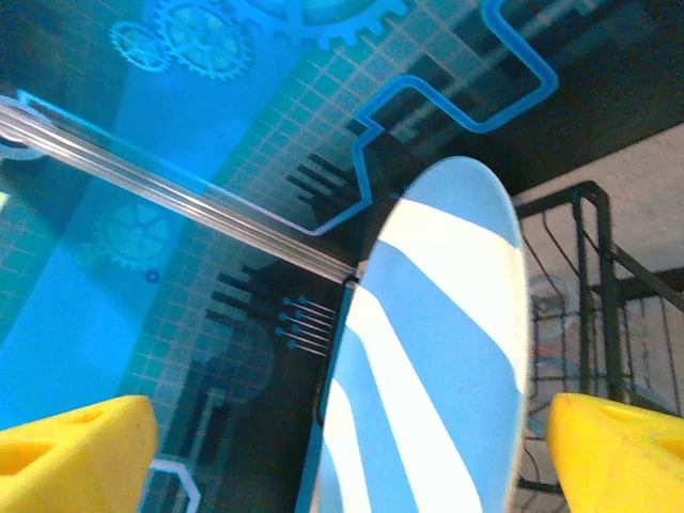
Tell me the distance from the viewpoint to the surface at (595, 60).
It's roughly 46.1 cm from the lens.

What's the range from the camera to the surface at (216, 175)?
It's 82.4 cm away.

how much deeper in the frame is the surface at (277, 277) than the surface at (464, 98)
My estimate is 44.4 cm.

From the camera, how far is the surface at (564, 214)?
Roughly 59.5 cm from the viewpoint.

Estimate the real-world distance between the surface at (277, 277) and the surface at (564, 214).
Approximately 62.3 cm.

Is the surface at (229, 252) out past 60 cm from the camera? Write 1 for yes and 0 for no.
1

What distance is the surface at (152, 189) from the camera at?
Somewhere near 85.3 cm.

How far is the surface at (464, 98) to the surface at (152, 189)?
~63.3 cm

